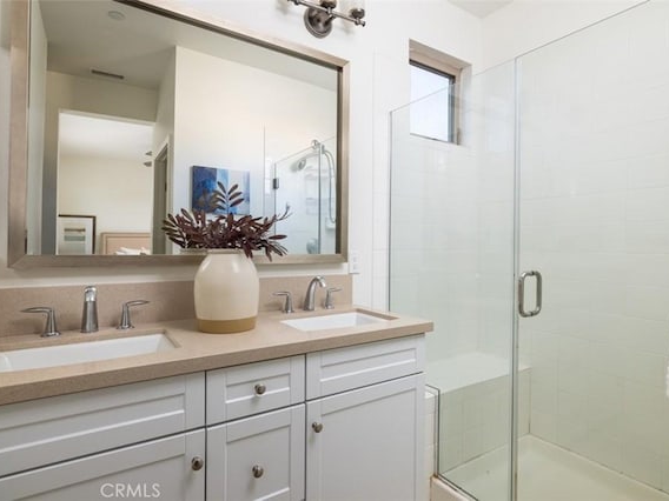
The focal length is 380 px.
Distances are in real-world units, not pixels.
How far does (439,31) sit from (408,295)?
1.70 m

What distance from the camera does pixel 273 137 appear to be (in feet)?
5.75

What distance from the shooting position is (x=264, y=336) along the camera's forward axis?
126 cm

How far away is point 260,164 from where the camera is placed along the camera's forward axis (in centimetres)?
170

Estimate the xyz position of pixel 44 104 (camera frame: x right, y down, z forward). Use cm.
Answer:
(-98, -49, 130)

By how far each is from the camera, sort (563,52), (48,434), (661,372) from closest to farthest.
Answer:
1. (48,434)
2. (661,372)
3. (563,52)

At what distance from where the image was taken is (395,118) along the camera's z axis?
217 centimetres

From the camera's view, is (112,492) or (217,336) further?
(217,336)

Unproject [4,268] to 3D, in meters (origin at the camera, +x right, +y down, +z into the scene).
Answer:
(-1.06, 0.06, 1.24)

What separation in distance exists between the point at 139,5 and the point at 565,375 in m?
2.66

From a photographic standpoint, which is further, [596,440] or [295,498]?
[596,440]

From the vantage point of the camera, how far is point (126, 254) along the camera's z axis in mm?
1411

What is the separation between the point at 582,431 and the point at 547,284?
79cm

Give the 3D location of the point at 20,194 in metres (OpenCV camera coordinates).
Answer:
(-1.01, -0.18, 1.24)

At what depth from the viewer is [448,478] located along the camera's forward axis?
6.00 feet

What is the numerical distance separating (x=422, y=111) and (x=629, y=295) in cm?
147

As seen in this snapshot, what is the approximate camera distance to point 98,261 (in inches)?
53.2

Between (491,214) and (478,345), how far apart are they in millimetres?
797

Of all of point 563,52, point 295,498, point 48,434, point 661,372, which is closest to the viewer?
point 48,434

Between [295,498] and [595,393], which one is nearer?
[295,498]

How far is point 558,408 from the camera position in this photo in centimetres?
205

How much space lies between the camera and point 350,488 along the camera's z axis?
133 cm

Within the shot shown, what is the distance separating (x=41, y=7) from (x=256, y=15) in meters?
0.79
